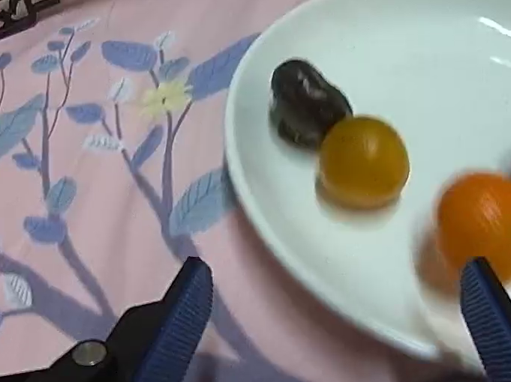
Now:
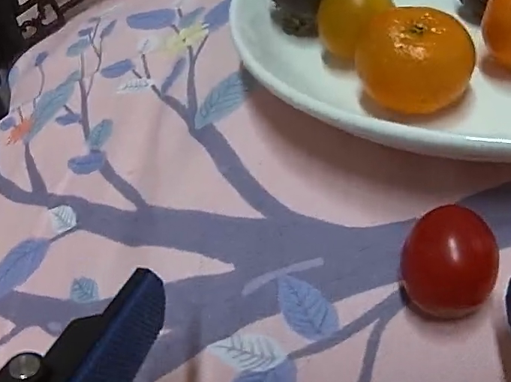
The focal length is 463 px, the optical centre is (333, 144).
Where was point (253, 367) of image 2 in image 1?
out of view
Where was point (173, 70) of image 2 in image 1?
[148, 139]
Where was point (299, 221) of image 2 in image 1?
[275, 372]
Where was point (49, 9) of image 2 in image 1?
[21, 5]
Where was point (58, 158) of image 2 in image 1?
[13, 210]
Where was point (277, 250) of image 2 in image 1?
out of view
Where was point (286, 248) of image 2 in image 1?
out of view
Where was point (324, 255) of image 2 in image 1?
out of view
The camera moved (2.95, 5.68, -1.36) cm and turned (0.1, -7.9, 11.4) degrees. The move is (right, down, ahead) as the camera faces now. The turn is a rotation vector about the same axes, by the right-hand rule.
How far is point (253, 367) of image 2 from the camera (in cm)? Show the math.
Match in image 1: out of view, so can't triangulate
Depth ~ 13.2 cm
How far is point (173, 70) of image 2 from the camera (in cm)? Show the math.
Match in image 1: (148, 139)
Lens distortion: too large to triangulate
Depth ~ 25.6 cm
